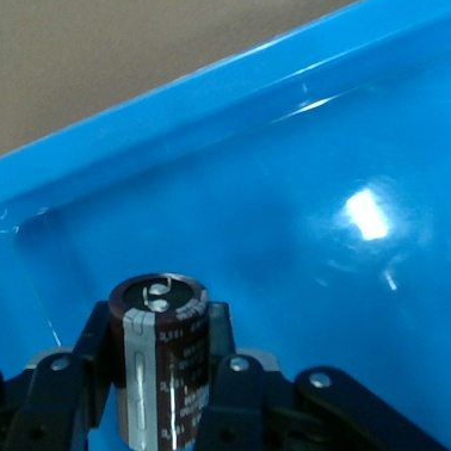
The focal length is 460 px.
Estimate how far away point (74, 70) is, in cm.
18.1
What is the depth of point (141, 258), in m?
0.18
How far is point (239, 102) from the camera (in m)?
0.14
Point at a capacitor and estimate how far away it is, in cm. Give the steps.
Pixel: (158, 310)
Endpoints: (118, 364), (208, 360)
Size in pixels = √((208 - 118)² + (364 - 360)²) = 90 px
Actual size ≈ 2.5 cm
Distance from the camera = focal length · actual size / size in pixels = 460 · 2.5 / 90 = 12.8 cm
